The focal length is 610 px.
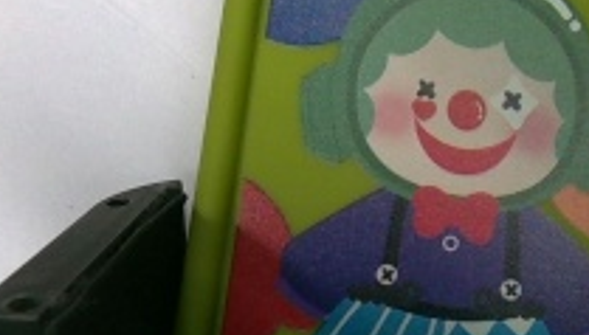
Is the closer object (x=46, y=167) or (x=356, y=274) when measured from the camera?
(x=356, y=274)

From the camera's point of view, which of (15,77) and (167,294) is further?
(15,77)

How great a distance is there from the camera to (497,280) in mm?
87

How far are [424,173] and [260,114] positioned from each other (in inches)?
1.04

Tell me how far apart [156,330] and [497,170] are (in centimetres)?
5.2

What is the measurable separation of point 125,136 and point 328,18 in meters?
0.041

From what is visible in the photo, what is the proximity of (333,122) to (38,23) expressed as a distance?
0.058 m

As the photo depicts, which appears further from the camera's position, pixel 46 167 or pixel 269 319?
pixel 46 167

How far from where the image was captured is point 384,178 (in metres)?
0.091

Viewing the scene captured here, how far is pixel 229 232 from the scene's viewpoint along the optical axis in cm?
8.4

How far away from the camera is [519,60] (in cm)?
9.0

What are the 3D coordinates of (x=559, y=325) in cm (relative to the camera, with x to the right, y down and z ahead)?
(3.8, 2.3, 8.4)

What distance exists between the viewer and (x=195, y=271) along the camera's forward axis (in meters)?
0.083

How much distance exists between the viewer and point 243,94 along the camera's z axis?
0.315 feet

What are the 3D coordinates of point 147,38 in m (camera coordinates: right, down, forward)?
(-0.025, -0.023, 0.111)

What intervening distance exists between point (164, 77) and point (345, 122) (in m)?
0.035

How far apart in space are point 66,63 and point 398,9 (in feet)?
0.193

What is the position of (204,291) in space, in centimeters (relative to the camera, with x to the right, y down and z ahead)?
(-1.1, 1.6, 8.3)

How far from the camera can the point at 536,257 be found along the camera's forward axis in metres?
0.086

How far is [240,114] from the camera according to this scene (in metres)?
0.096

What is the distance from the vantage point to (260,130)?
9.5cm
